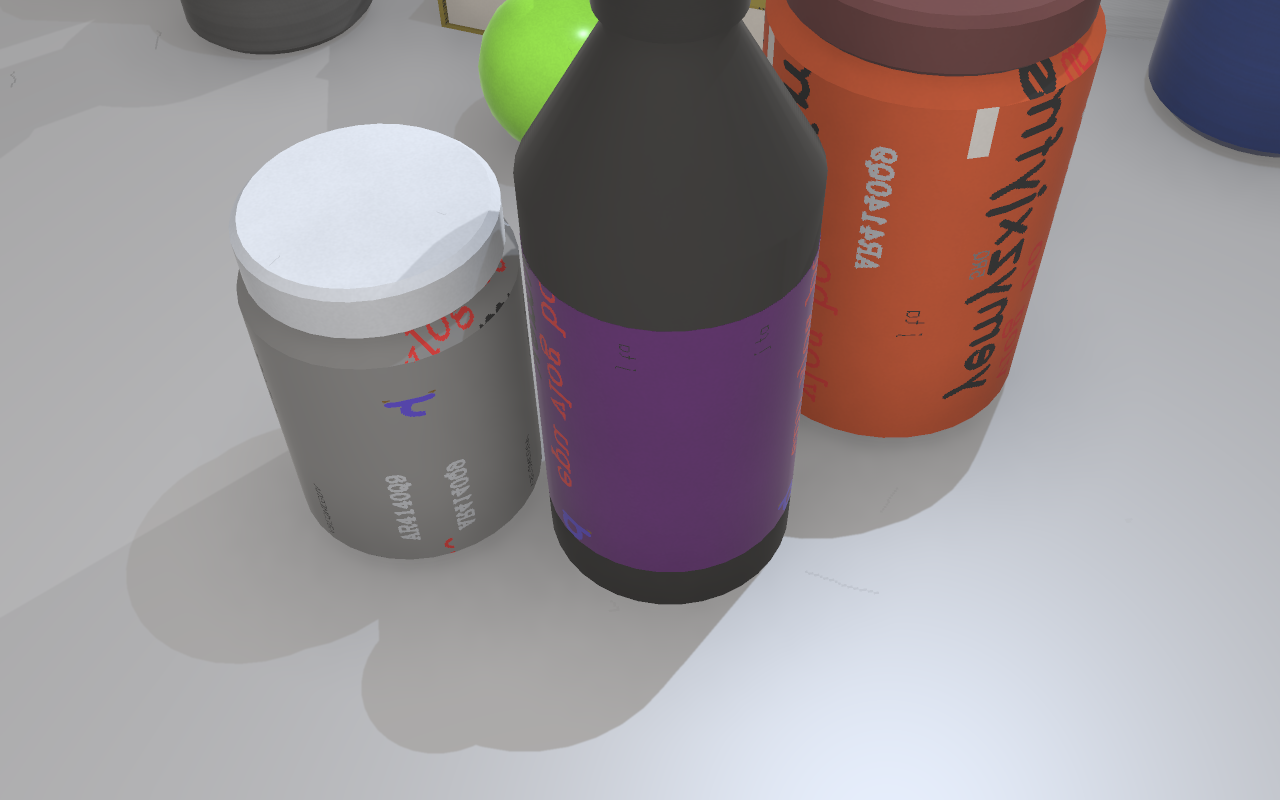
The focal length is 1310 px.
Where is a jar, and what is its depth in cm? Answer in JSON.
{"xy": [391, 336], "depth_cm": 28.8}
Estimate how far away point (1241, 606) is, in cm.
33.6
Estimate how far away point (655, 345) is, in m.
0.27
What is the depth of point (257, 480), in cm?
36.8
